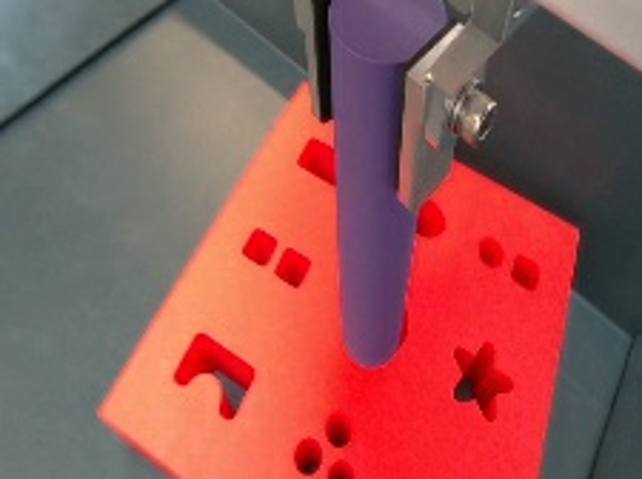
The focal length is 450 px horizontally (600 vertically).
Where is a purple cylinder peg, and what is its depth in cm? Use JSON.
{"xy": [378, 21], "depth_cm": 12.2}
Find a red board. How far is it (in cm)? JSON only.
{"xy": [329, 463], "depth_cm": 24.2}
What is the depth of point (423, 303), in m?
0.288
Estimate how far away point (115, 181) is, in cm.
36.8
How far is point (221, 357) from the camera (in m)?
0.284
